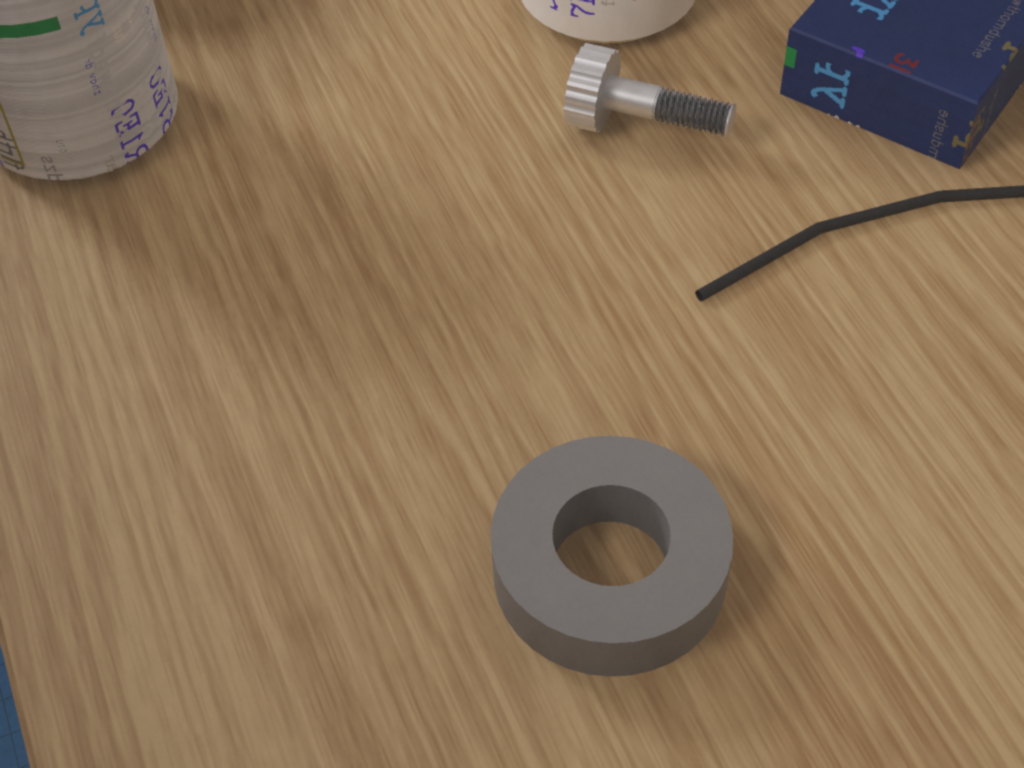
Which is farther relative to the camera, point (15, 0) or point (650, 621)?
point (15, 0)

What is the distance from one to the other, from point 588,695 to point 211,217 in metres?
0.215

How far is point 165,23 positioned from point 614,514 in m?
0.276

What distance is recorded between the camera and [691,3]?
56.5 cm

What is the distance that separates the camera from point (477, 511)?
1.452 feet

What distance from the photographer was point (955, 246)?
49.9cm

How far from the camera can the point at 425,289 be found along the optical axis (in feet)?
1.622

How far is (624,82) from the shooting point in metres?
0.521

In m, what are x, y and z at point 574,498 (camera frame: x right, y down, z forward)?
(0.017, 0.032, 0.423)

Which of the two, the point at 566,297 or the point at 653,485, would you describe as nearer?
the point at 653,485

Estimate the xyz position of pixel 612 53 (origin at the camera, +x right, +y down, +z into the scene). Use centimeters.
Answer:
(3.4, -11.2, 52.1)

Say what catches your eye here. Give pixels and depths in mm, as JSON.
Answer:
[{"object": "bolt", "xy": [634, 98], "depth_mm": 519}]

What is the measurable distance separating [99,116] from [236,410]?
0.116 meters

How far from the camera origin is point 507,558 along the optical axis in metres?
0.411

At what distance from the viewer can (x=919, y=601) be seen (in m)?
0.421

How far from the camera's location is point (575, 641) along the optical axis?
39.8cm

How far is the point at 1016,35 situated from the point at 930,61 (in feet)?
0.108
